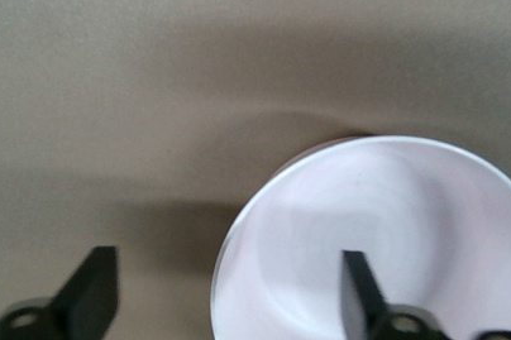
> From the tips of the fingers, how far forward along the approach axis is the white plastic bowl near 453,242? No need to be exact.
5 cm
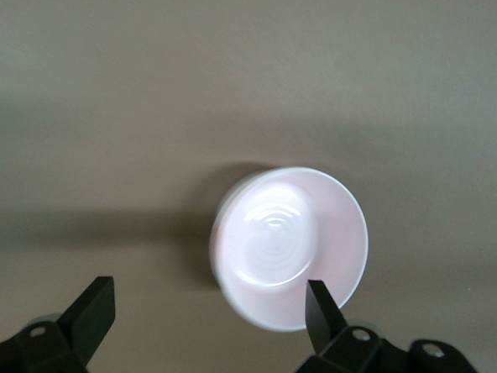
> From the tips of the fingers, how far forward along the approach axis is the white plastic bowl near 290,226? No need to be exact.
10 cm
